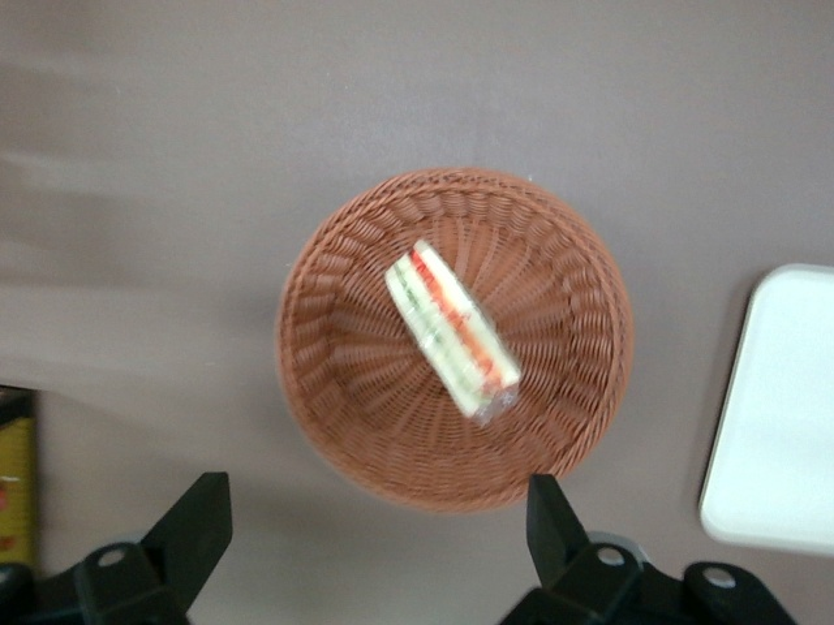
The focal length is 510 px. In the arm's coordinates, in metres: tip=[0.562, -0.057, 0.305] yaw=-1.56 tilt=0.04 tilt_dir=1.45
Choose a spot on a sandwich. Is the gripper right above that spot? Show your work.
Sandwich: at (451, 330)
Spot straight below the gripper: (415, 342)
Error right in the picture ≈ 0.026 m
Error up in the picture ≈ 0.011 m
Picture right, in the arm's axes = (cos(yaw), sin(yaw)) = (cos(-1.56), sin(-1.56)) = (0.011, -1.000)
Picture up, in the arm's axes = (-sin(yaw), cos(yaw)) = (1.000, 0.011)
Move = error right × picture right + error up × picture up = 0.026 × (0.011, -1.000) + 0.011 × (1.000, 0.011) = (0.011, -0.026) m
New position = tip + move = (0.562, -0.057) + (0.011, -0.026) = (0.573, -0.083) m
Length of the move = √(0.011² + (-0.026)²) = 0.028 m
Lined up (within 0.02 m)? 0.028 ≥ 0.02, so no
